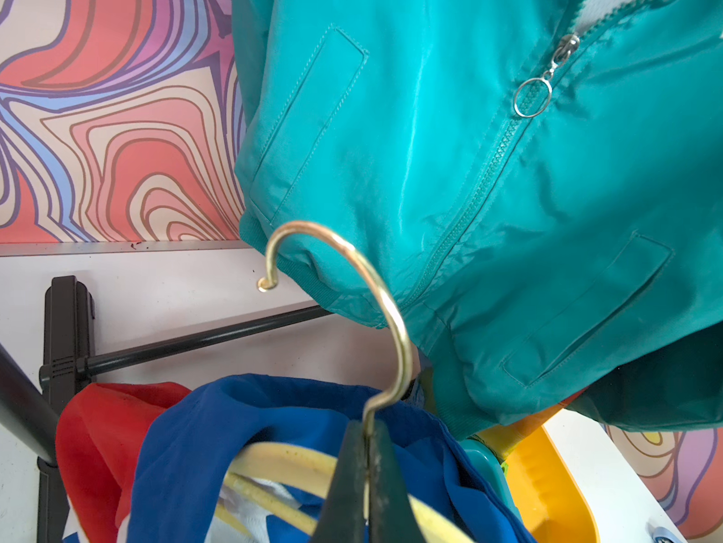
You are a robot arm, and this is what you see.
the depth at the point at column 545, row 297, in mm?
217 mm

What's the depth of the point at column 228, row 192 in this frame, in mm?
504 mm

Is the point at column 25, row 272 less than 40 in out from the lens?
yes

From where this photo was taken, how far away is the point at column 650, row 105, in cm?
17.5 cm

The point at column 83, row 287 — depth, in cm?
37.5 cm

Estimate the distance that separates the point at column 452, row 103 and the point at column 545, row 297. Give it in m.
0.140 m

